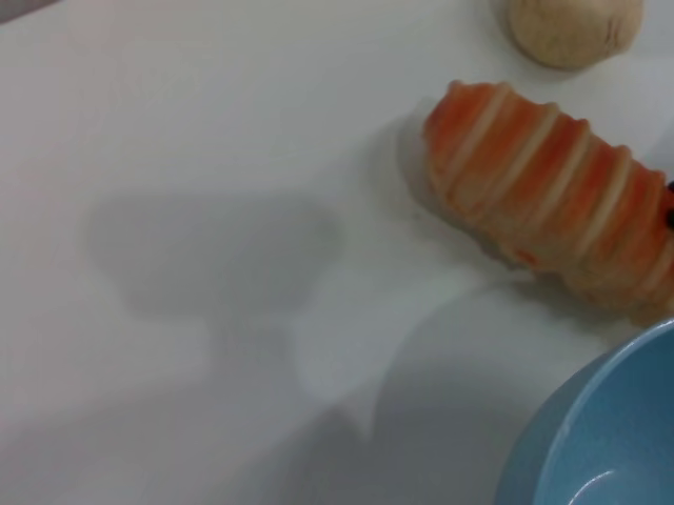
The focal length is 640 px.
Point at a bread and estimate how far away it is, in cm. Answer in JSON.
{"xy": [548, 201], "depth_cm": 23.8}
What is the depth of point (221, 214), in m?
0.278
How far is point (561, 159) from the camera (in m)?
0.240
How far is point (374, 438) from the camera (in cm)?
25.2
